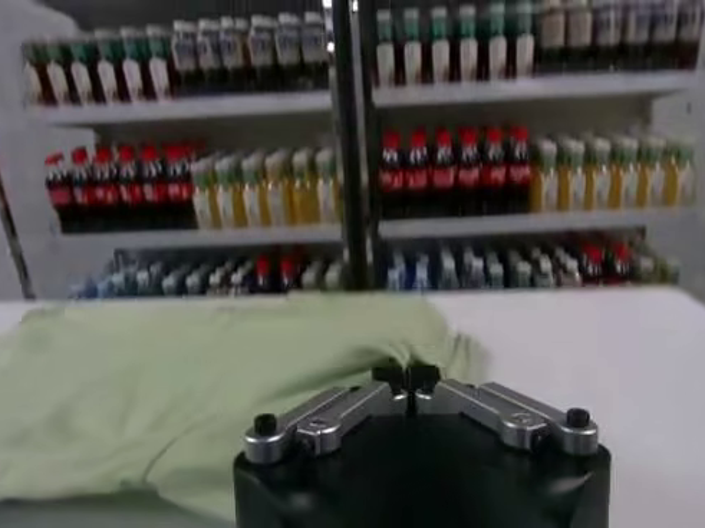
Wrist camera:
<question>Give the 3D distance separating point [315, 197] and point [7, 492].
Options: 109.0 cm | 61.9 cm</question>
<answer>109.0 cm</answer>
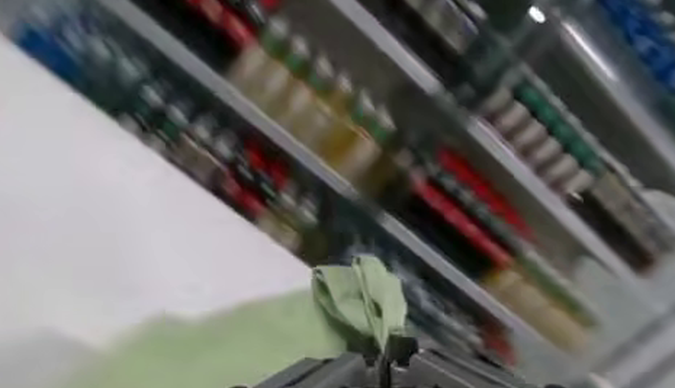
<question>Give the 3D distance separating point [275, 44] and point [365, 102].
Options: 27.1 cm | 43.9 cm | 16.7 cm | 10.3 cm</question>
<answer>27.1 cm</answer>
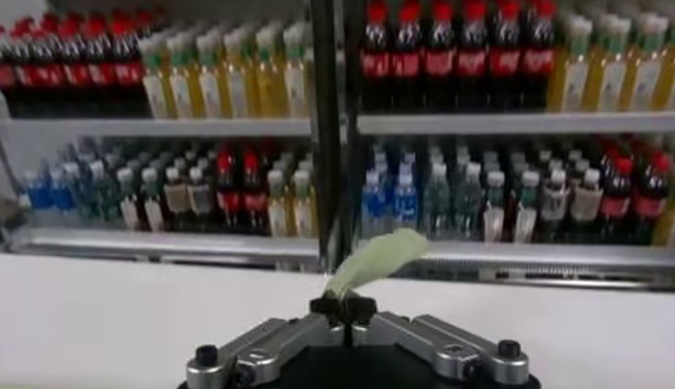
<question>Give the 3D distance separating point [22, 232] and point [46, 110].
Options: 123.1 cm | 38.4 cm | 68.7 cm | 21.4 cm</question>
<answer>38.4 cm</answer>
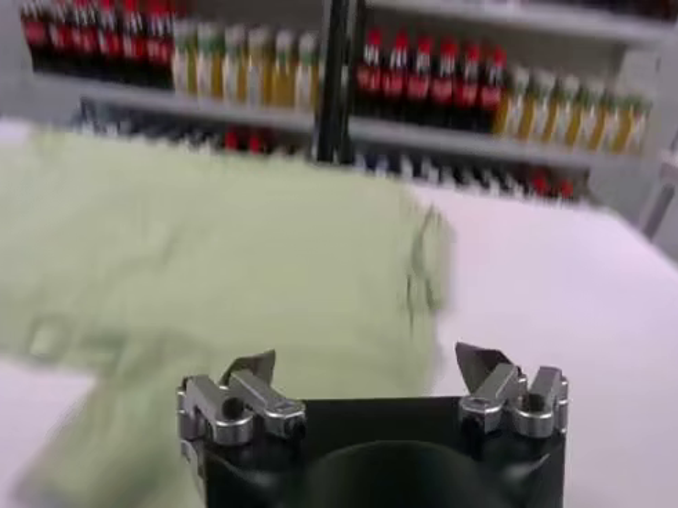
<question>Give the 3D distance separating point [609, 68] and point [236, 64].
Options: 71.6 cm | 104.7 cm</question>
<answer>104.7 cm</answer>
